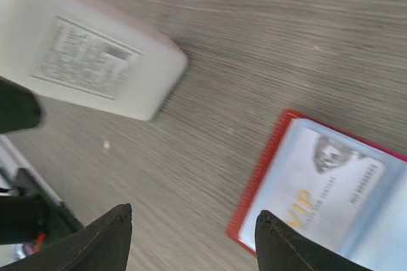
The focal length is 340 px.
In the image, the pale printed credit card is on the right.
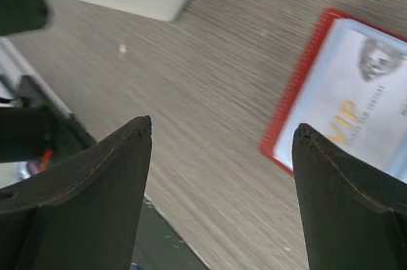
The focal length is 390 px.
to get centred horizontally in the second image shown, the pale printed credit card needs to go left.
